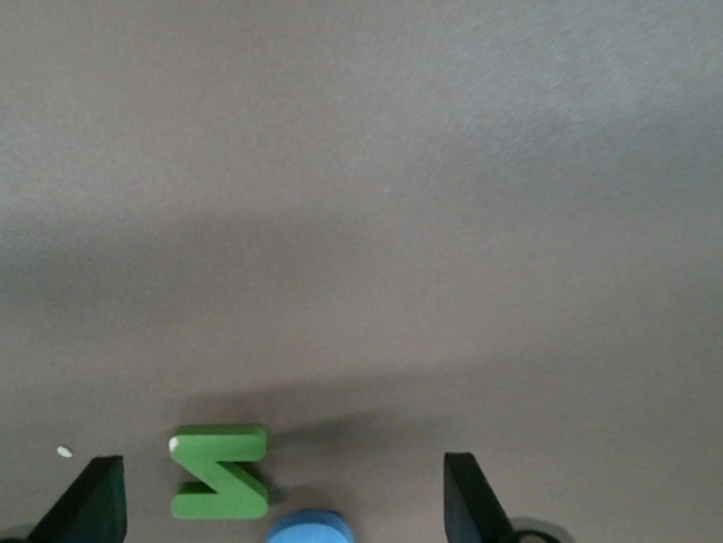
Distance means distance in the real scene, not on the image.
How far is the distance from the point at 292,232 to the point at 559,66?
9.8 centimetres

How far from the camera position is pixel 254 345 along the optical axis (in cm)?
18.9

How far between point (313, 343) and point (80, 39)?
11.9cm

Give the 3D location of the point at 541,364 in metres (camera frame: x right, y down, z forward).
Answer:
(0.059, 0.031, 0.198)

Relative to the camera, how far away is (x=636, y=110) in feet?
0.613

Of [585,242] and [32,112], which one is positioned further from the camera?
[585,242]

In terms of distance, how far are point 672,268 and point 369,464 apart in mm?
119

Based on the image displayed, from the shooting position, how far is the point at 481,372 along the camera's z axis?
19.6 cm

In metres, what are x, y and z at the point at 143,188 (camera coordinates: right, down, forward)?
(-0.069, -0.026, 0.178)

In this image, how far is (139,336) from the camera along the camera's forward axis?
18.5 cm

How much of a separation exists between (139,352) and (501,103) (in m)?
0.141

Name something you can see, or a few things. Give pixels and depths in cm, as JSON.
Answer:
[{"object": "green letter", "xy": [220, 473], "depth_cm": 18.8}]

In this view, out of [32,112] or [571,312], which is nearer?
[32,112]

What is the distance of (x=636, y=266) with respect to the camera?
0.195 meters

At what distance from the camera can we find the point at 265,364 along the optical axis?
0.624 ft

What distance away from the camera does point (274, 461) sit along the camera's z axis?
0.196 meters

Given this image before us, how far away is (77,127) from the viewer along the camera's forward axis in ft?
0.568
